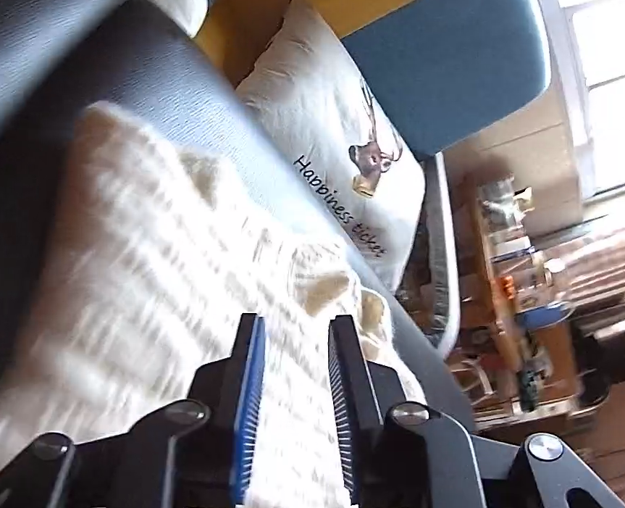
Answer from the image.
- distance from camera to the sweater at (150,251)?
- 6.6 inches
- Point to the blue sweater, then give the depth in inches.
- no blue sweater visible
